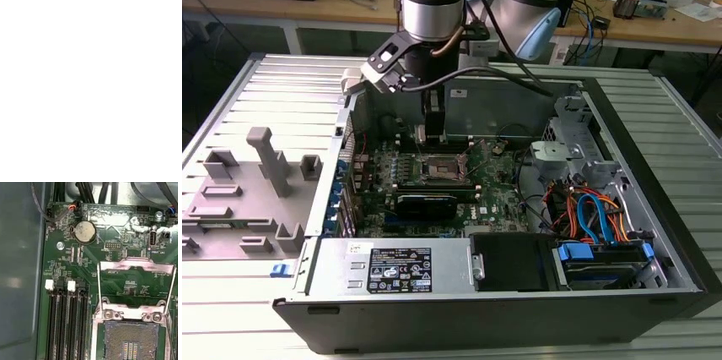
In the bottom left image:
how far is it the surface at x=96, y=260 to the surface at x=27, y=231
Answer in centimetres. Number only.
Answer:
6.8
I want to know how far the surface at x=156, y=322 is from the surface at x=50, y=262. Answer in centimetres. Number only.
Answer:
11.8
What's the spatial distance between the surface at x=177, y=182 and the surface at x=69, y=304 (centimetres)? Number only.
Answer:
16.9
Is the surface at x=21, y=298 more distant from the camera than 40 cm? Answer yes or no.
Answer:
No
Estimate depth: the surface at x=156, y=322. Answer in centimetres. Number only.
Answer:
23.4
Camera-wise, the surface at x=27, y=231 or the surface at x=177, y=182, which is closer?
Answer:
surface at x=27, y=231
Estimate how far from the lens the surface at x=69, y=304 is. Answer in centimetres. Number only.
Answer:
25.2
